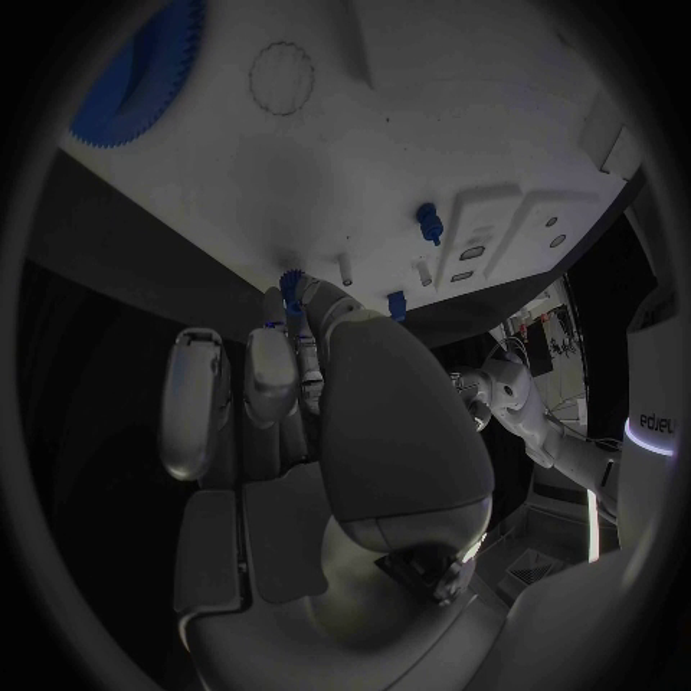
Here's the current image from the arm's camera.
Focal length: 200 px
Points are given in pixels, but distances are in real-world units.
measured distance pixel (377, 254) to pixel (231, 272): 11.6 centimeters
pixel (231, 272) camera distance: 13.2 centimeters
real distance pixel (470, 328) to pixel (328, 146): 55.2 centimeters
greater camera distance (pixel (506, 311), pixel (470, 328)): Pixel (470, 328)
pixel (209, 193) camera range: 7.2 centimeters
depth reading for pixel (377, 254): 14.7 centimeters
